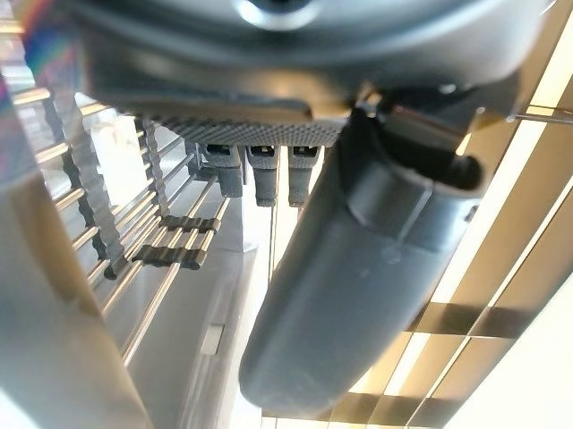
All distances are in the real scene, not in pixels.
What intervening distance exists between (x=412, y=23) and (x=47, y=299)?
0.105 m

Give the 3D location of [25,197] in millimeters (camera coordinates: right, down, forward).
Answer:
(-65, -7, 65)

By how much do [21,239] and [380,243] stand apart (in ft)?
0.274

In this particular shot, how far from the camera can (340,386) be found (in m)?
0.068

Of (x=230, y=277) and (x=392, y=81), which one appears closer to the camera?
(x=392, y=81)

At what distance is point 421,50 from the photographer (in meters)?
0.042

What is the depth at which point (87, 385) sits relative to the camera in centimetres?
9.6

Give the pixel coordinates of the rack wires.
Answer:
(171, 250)

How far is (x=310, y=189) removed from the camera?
6.25 inches

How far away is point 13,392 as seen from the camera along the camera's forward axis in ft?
0.223

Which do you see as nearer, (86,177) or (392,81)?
(392,81)

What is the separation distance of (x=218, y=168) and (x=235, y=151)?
0.020 m

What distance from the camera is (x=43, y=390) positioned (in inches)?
3.03

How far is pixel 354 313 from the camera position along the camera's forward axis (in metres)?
0.055

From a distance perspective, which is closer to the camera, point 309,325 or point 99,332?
point 309,325

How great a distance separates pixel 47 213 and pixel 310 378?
0.264 feet

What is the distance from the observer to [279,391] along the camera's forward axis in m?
0.069

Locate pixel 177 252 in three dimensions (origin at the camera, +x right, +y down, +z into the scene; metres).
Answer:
(-0.119, 0.026, 0.269)
